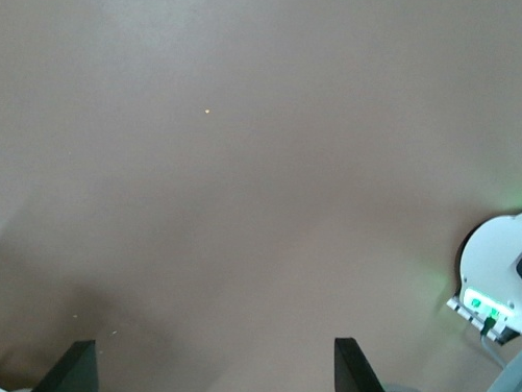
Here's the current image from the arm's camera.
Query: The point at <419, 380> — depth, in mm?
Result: ~701 mm
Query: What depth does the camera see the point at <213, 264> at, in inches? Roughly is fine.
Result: ~22 in
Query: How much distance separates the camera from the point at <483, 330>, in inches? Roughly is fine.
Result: ~26 in
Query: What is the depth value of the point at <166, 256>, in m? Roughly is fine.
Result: ~0.53 m
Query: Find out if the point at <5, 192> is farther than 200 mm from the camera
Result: yes
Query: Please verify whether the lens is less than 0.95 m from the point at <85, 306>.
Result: yes
